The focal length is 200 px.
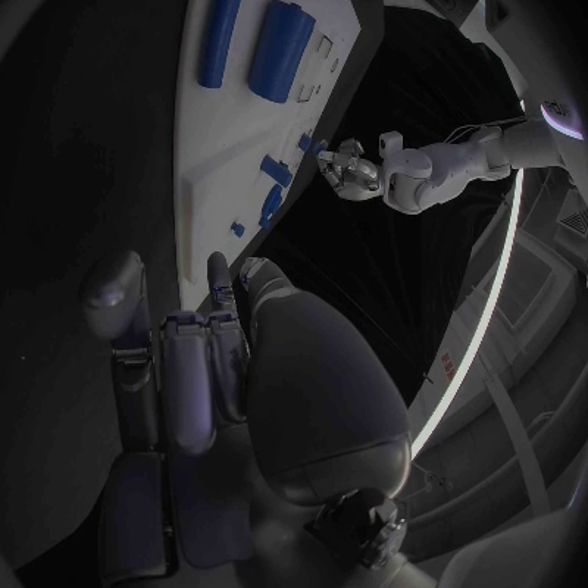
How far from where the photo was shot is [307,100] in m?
0.19

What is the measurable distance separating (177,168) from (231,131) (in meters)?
0.06

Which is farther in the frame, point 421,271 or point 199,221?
point 421,271

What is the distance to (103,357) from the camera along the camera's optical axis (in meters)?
0.12

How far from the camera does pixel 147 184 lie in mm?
95

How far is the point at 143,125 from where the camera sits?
7.1cm

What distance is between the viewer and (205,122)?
107mm

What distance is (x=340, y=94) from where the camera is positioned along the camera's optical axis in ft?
1.34

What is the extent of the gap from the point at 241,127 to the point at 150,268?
0.13 m

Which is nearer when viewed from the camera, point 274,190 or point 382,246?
point 274,190

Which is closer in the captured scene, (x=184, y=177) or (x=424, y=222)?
(x=184, y=177)

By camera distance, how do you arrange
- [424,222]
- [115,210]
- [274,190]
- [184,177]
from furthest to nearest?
[424,222] → [274,190] → [184,177] → [115,210]

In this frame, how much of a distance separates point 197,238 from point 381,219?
0.92m

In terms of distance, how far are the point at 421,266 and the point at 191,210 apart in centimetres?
114.0

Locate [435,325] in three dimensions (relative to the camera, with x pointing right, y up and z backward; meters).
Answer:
(0.924, -0.152, -1.112)

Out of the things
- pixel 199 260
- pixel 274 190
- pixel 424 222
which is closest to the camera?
pixel 199 260

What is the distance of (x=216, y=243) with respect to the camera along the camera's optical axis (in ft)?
0.67

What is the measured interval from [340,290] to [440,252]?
62.2 cm

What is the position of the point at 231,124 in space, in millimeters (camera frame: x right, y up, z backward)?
(-47, 112, -134)

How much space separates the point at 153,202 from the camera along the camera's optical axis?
109mm

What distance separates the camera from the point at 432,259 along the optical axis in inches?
37.81

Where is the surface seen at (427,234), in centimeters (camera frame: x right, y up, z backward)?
(70.9, 25.4, -91.8)

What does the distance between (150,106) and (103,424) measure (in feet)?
0.87
